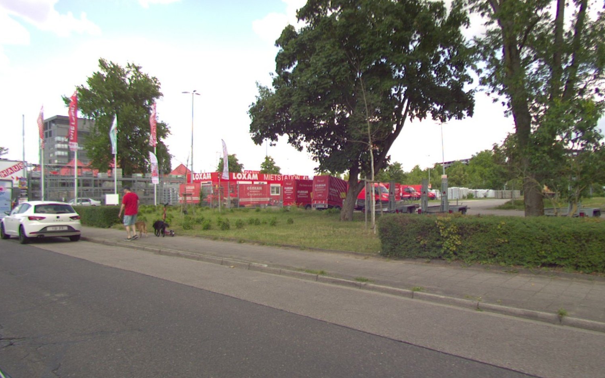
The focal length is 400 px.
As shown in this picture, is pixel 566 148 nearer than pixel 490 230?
No

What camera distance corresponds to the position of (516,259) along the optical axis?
7273mm

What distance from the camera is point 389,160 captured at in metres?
19.9

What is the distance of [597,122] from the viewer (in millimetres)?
9297

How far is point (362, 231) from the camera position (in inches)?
624

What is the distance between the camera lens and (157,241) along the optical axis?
1432 centimetres

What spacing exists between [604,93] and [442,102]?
862 cm

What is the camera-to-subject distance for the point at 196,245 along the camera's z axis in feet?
42.5

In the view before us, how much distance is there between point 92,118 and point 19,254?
196 ft

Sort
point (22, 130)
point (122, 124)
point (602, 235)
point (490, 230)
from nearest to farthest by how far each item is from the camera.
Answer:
1. point (602, 235)
2. point (490, 230)
3. point (22, 130)
4. point (122, 124)

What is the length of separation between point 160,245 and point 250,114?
8637 mm

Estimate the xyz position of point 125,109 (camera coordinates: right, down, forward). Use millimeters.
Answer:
(-25386, -11139, 59104)

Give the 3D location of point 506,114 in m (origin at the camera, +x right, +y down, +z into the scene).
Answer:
(8.46, -2.99, 16.11)

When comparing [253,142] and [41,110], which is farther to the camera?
[41,110]

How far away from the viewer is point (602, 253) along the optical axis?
6343mm

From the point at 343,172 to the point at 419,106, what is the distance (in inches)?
244

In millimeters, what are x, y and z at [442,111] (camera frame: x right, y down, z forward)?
(7340, -3934, 20476)

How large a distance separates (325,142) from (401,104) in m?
4.44

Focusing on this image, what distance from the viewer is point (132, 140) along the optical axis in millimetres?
65100

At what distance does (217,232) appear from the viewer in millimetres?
15635

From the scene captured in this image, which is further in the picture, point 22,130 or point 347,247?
point 22,130

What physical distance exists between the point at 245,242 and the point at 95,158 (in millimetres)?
57950

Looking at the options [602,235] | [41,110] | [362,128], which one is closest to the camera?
[602,235]
